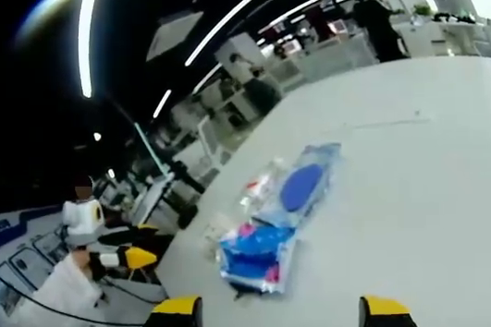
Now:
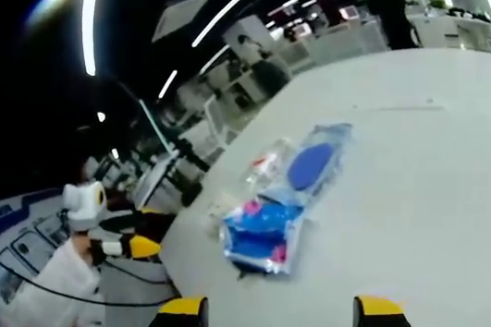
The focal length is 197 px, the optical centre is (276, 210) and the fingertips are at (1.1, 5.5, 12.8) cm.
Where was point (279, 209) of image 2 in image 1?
[272, 231]
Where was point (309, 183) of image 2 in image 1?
[300, 204]
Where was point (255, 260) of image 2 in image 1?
[250, 280]
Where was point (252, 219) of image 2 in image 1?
[247, 242]
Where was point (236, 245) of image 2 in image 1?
[232, 266]
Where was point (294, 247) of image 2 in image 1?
[286, 267]
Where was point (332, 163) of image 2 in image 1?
[322, 184]
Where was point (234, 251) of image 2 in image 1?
[230, 272]
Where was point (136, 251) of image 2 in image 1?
[132, 262]
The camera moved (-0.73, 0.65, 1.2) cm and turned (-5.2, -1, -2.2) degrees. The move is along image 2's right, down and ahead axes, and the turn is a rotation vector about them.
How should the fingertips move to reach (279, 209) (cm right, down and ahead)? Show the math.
In image 1: (272, 231)
Lens distortion: small
Corrected for the turn = (272, 231) rotated by (5.2, 1, 2.2) degrees = (275, 213)
Parallax in x = 275 - 279 = -4 px, too small to triangulate
Depth ≈ 31.4 cm
Right of the camera = (x - centre x) × depth / focal length = (279 - 276) × 31.4 / 197 = 0.5 cm
Down from the camera = (y - centre y) × depth / focal length = (209 - 210) × 31.4 / 197 = -0.2 cm
From the fingertips = (right, down, depth) - fingertips = (0.5, -0.2, 31.4) - (1.1, 5.5, 12.8) = (-0.6, -5.7, 18.6) cm
If I closed now, would that point be between the fingertips? no
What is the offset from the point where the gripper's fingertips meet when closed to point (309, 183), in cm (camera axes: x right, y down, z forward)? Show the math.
In image 1: (300, 204)
Lens distortion: small
Corrected for the turn = (300, 204) rotated by (5.2, 1, 2.2) degrees = (304, 187)
Parallax in x = 304 - 309 = -5 px, too small to triangulate
Depth ≈ 34.3 cm
Right of the camera ≈ 5.8 cm
Down from the camera ≈ -4.9 cm
From the fingertips = (right, down, depth) - fingertips = (5.8, -4.9, 34.3) - (1.1, 5.5, 12.8) = (4.7, -10.4, 21.5) cm
If I closed now, would that point be between the fingertips? no
